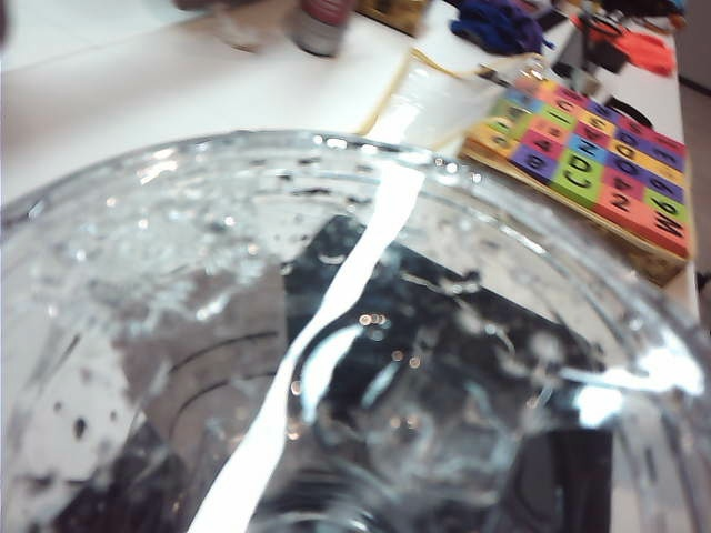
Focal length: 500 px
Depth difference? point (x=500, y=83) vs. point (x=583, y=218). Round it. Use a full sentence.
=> Along the viewing axis, point (x=500, y=83) lies beyond point (x=583, y=218) by 0.27 metres.
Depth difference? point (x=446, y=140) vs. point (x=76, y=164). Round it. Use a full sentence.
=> Along the viewing axis, point (x=446, y=140) lies beyond point (x=76, y=164) by 0.22 metres.
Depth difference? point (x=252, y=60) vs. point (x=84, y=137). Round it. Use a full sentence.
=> Along the viewing axis, point (x=252, y=60) lies beyond point (x=84, y=137) by 0.19 metres.
